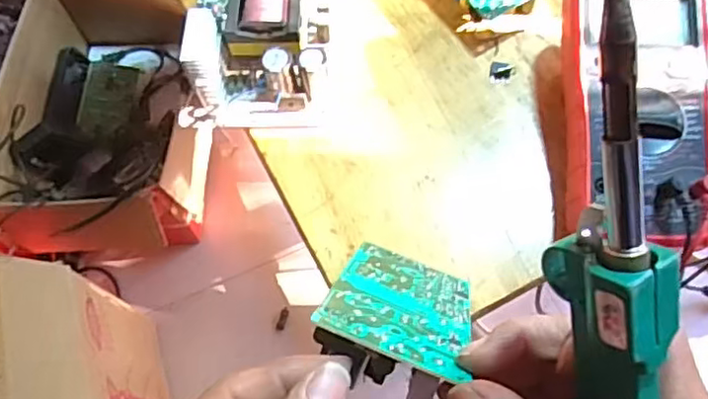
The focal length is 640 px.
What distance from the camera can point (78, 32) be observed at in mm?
1102

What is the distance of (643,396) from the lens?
0.222 m

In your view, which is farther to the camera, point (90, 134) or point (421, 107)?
point (90, 134)

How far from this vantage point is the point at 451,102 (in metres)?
0.461

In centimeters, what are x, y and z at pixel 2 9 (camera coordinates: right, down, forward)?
(-62.3, -33.9, 117.3)

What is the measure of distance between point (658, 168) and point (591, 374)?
0.630 ft

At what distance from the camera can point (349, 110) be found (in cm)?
45.7

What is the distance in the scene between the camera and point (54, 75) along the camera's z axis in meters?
1.033

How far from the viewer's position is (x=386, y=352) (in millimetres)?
267

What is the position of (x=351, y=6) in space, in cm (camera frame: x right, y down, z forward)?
(-0.2, -14.9, 49.2)

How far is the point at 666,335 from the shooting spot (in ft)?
0.706

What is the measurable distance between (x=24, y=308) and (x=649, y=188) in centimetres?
56.5

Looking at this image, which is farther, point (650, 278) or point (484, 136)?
point (484, 136)

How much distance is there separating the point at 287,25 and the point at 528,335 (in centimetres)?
27.5

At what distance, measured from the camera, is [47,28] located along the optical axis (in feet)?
3.380

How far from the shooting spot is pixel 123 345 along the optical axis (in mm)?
792

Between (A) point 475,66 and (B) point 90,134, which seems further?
(B) point 90,134

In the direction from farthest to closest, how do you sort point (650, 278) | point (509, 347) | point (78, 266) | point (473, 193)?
1. point (78, 266)
2. point (473, 193)
3. point (509, 347)
4. point (650, 278)

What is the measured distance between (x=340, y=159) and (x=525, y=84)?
5.74 inches

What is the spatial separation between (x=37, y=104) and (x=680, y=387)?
98.7 cm

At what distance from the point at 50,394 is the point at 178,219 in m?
0.345

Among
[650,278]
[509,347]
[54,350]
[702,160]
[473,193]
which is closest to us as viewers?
[650,278]

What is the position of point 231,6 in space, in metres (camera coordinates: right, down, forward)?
(-0.084, -0.134, 0.446)
